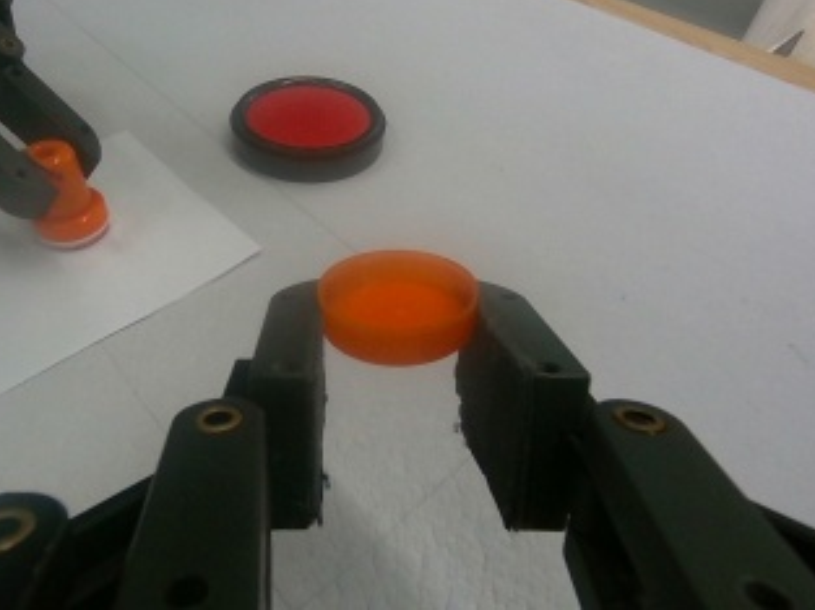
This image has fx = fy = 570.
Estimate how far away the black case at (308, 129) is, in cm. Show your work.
Physical size ≈ 6.5 cm
Edge pixels: (233, 129), (384, 129)
Size in pixels = 384 − 233 = 151 px
Distance from the camera = focal length × physical size / size in pixels = 570 × 6.5 / 151 = 24.5 cm
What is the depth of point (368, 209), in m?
0.229
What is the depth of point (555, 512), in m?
0.076
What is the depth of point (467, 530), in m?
0.143
